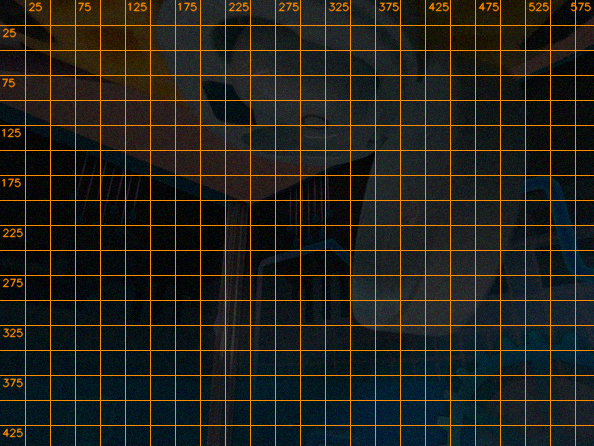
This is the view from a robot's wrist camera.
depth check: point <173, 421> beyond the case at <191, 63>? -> yep
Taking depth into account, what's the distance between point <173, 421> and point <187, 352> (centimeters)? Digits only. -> 13.1
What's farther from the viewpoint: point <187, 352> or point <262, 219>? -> point <262, 219>
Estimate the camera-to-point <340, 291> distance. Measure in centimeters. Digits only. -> 70.3
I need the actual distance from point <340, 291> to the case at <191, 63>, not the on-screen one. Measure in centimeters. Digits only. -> 66.8
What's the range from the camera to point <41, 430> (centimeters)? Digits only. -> 58.8
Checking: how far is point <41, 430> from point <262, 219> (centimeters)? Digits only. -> 57.1
